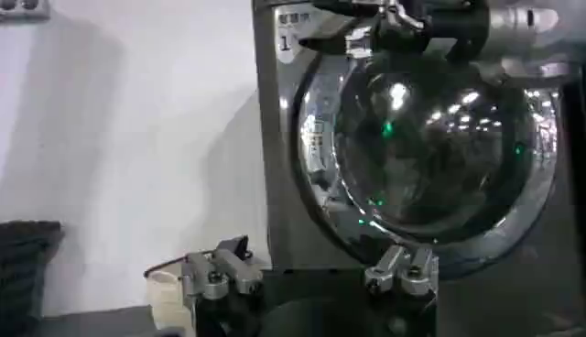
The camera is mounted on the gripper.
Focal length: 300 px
(1) What's the camera's distance to the door seen at <430, 137>?
Solution: 0.678 m
(2) If you stretched a string from the door seen at <430, 137> straight to point <282, 113>, how long would it be?
Solution: 0.338 m
(3) How far away from the viewer does point <425, 116> sit?
Solution: 0.675 m
(4) Let me check the distance from point <41, 50> to point <510, 309>.
Solution: 1.978 m
